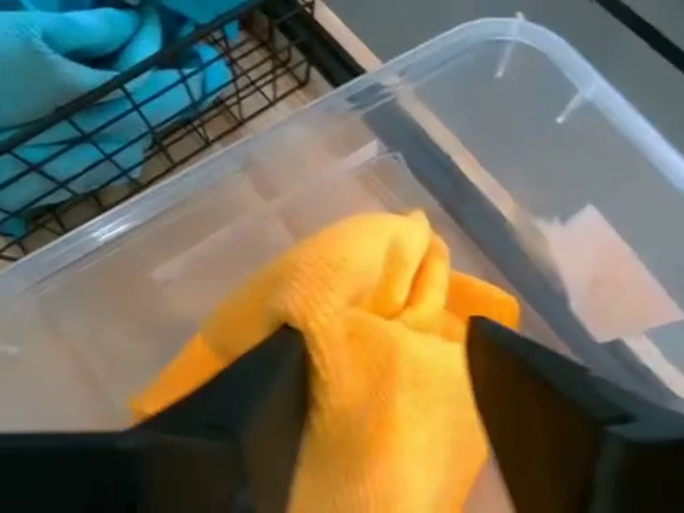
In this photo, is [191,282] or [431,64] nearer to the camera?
[431,64]

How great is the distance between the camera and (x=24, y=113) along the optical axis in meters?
0.21

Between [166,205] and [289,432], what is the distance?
0.357 feet

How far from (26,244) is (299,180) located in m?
0.19

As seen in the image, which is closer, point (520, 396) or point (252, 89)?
point (520, 396)

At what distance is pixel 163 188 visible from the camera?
0.17 m

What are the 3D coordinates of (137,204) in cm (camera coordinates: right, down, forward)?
(-7.2, -1.8, 16.3)

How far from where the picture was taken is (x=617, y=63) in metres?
1.42

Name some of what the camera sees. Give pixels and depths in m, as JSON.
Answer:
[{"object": "bright orange microfiber towel", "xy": [356, 335], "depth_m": 0.116}]

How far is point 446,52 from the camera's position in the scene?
0.600 feet

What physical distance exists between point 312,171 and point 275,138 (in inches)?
6.56

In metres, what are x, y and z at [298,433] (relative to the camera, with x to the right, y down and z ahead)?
(-0.009, 0.035, 0.091)

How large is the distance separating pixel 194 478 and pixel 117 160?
282 mm

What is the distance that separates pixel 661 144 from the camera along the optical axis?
168 mm

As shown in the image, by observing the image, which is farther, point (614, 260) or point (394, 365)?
point (614, 260)

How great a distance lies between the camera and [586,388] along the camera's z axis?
0.07 meters

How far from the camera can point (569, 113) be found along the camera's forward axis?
188 millimetres

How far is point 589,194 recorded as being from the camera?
0.20 m
